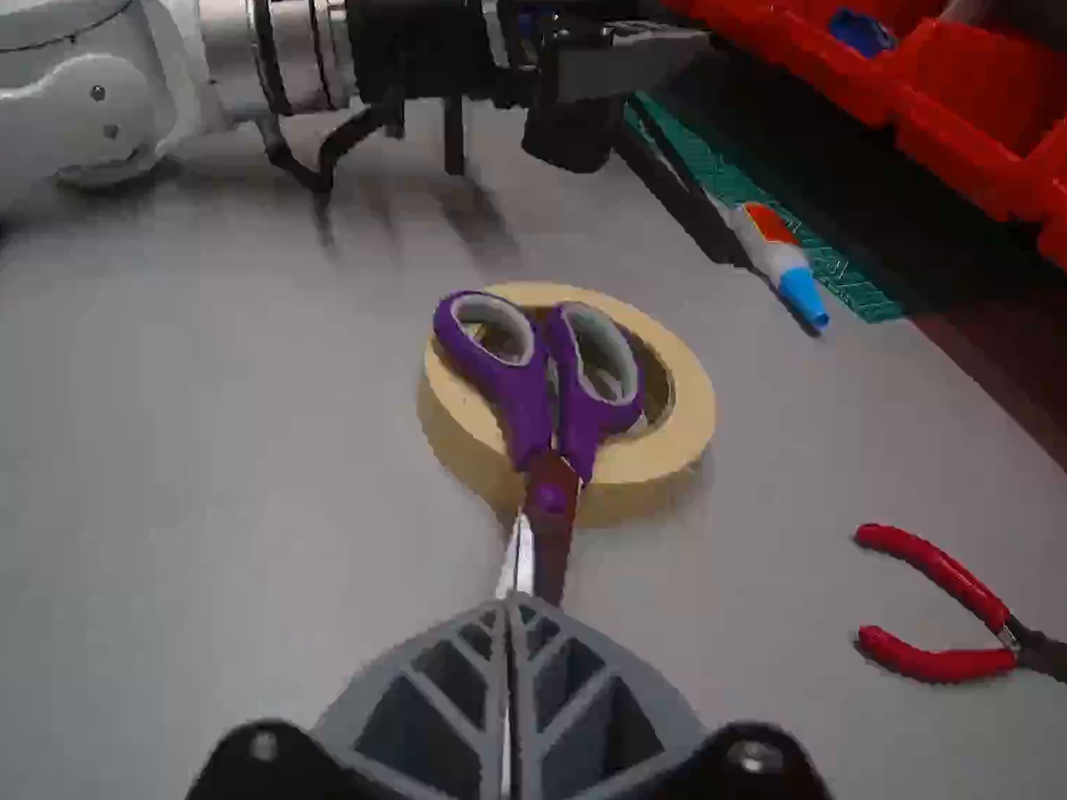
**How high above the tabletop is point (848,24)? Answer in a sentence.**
Its height is 126 mm.

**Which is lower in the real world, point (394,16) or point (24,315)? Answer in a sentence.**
It's point (24,315).

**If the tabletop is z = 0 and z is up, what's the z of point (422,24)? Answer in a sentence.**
It's 103 mm up.

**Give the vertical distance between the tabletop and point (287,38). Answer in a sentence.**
It's 91 mm up.

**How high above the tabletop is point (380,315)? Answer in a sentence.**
Its height is 0 mm.

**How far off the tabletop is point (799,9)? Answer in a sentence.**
Its height is 124 mm.

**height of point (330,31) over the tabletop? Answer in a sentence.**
Its height is 95 mm.

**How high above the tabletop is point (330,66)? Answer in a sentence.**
It's 80 mm up.

